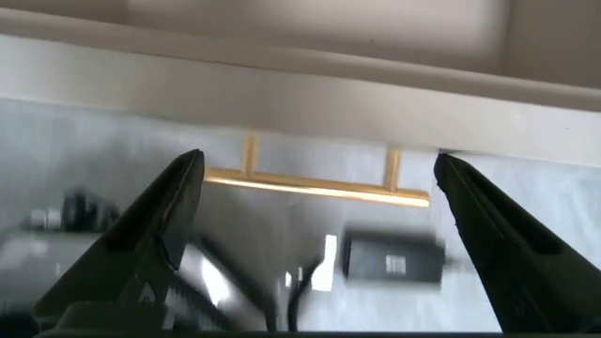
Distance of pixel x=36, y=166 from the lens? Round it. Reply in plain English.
Pixel x=36, y=166 sits 0.66 meters from the camera.
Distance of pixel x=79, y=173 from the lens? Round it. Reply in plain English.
Pixel x=79, y=173 sits 0.66 meters from the camera.
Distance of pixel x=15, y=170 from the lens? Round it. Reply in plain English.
Pixel x=15, y=170 sits 0.66 meters from the camera.
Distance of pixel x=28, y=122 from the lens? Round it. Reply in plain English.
Pixel x=28, y=122 sits 0.68 meters from the camera.
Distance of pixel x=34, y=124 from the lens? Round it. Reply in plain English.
Pixel x=34, y=124 sits 0.68 meters from the camera.
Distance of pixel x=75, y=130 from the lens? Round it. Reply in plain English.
Pixel x=75, y=130 sits 0.68 meters from the camera.
